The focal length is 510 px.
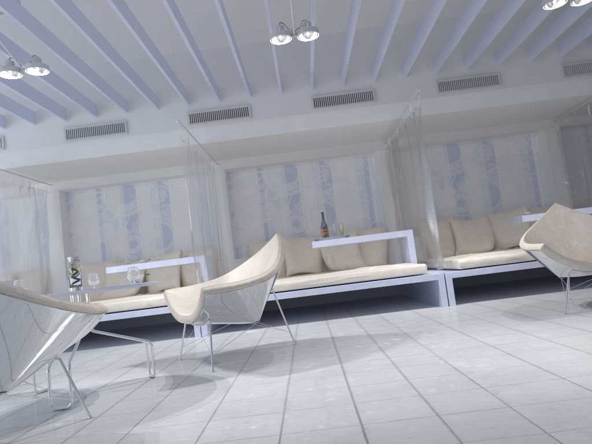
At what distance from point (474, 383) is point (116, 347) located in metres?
3.48

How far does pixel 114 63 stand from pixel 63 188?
288 cm

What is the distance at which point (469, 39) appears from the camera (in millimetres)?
5758

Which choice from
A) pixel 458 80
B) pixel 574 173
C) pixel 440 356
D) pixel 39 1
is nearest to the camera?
pixel 440 356

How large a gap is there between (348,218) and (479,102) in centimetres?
217

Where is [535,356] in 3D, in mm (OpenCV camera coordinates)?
(1055, 592, 2257)

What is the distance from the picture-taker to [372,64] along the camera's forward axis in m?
5.59

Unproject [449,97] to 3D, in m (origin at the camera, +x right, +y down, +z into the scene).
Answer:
(1.71, -1.39, 5.71)

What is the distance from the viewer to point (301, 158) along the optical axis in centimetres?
671

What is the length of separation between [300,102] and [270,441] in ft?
15.2

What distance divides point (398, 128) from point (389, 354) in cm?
365

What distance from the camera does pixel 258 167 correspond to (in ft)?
22.5

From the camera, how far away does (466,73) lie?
573 centimetres

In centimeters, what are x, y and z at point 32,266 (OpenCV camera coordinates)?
(-312, 52, 606)

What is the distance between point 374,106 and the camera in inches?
225

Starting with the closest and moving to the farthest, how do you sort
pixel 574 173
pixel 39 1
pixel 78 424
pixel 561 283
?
pixel 78 424, pixel 39 1, pixel 561 283, pixel 574 173

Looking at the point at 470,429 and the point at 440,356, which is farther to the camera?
the point at 440,356

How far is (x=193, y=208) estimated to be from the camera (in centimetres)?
494

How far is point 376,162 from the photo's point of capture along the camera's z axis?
267 inches

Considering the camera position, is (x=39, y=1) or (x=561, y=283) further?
(x=561, y=283)

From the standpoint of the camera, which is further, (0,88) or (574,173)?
(574,173)

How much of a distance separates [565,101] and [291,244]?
360 cm

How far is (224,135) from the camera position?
5735mm
